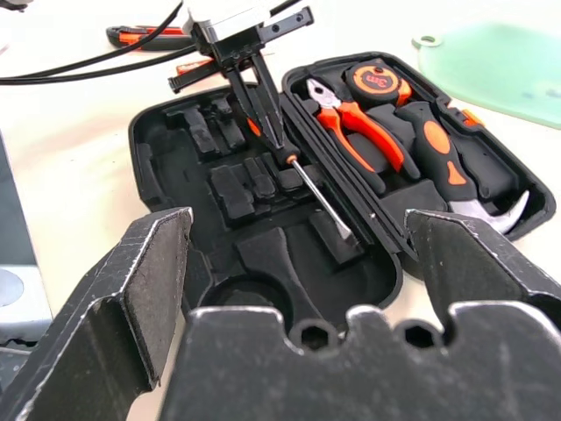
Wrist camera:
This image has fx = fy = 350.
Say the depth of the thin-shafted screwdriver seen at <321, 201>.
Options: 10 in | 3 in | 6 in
10 in
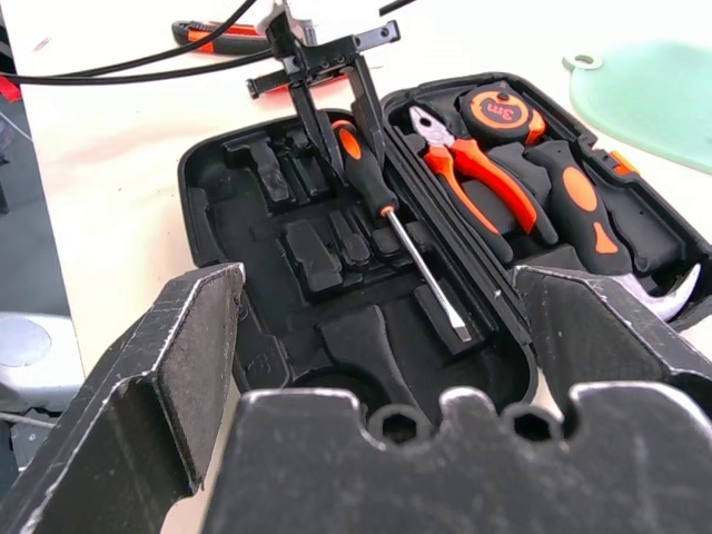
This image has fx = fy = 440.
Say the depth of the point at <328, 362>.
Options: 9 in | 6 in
9 in
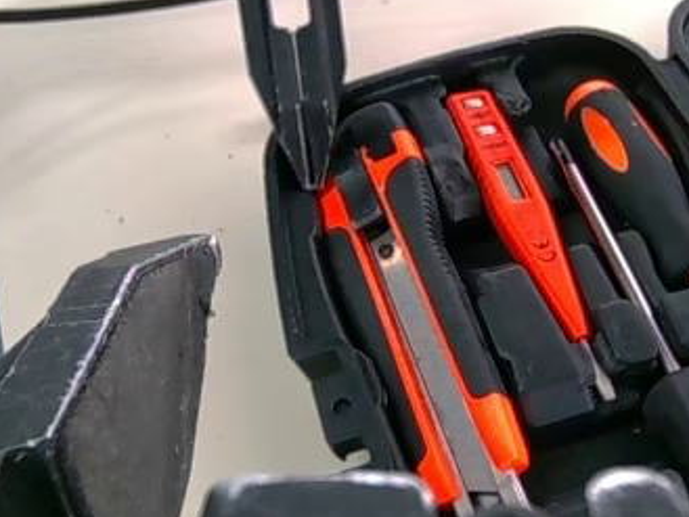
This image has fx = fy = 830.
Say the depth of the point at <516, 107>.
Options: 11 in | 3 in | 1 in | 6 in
11 in
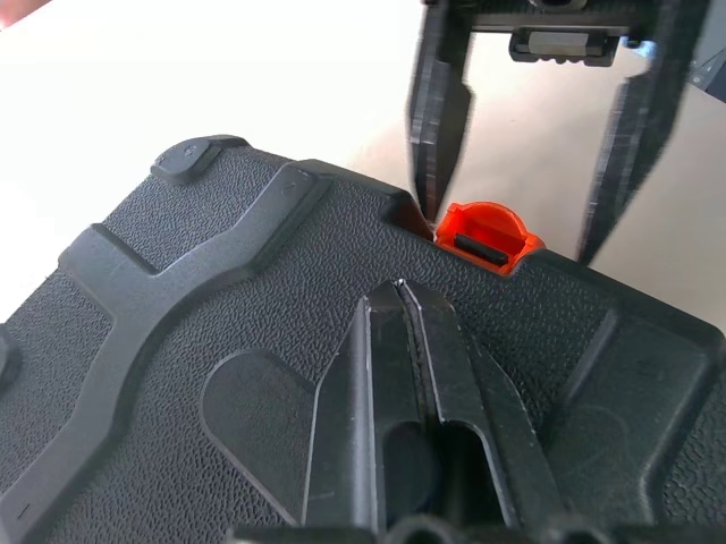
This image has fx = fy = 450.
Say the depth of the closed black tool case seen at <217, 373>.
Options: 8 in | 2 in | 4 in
4 in
